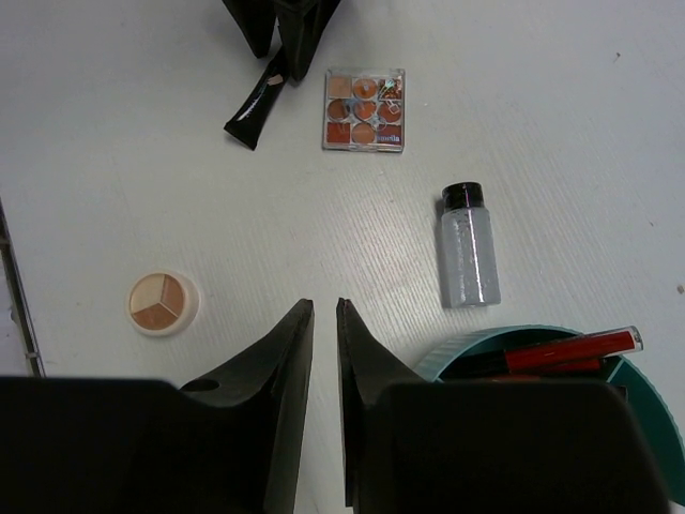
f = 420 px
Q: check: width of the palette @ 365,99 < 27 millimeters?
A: Nope
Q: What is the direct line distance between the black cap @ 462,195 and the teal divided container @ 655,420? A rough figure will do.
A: ~178 millimeters
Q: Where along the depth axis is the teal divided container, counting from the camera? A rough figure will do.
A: ~225 millimeters
